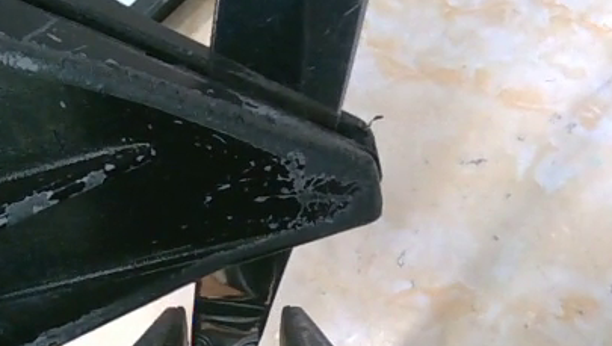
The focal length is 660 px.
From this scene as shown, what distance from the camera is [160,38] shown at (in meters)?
0.093

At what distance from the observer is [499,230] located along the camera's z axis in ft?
0.920

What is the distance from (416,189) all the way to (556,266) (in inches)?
2.58

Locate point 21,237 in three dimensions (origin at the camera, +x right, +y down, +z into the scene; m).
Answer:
(-0.044, 0.010, 0.096)

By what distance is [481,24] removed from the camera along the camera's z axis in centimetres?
29.9

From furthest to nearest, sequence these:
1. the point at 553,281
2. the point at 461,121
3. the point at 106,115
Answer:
the point at 461,121, the point at 553,281, the point at 106,115

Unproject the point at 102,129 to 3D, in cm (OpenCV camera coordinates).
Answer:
(-2.8, -0.6, 8.9)

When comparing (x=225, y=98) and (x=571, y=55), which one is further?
(x=571, y=55)

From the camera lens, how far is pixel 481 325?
275 mm

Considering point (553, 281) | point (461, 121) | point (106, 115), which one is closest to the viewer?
point (106, 115)

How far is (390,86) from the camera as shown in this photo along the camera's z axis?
0.307 m

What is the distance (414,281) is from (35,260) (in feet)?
0.690

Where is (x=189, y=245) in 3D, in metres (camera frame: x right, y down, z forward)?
(-0.019, 0.012, 0.102)

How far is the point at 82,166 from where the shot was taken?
0.296 feet

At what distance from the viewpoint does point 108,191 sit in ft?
0.308

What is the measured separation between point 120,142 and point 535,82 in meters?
0.234

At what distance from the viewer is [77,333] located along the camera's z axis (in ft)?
0.328

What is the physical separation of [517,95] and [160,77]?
0.231 meters

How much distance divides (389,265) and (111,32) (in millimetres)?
219

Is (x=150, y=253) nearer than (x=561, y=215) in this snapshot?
Yes

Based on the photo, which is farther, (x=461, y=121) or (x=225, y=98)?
(x=461, y=121)

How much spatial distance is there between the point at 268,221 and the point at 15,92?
1.59 inches

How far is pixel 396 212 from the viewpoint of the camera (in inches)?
11.61
